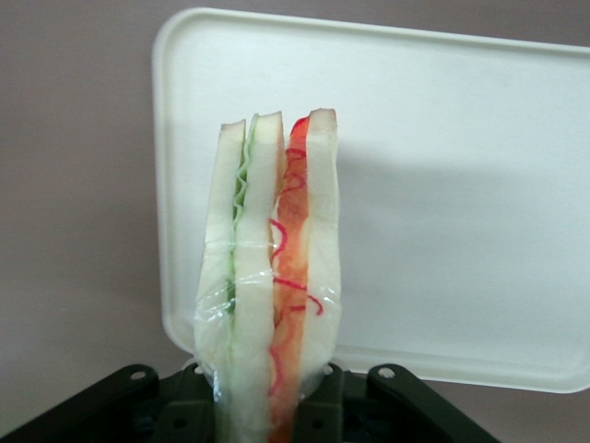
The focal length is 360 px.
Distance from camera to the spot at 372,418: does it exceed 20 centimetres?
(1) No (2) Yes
(1) No
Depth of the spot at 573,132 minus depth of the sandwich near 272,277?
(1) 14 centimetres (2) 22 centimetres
(1) 14 centimetres
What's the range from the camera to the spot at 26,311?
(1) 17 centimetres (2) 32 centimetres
(2) 32 centimetres
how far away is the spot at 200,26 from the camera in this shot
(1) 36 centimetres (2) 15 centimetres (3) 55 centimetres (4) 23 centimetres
(4) 23 centimetres
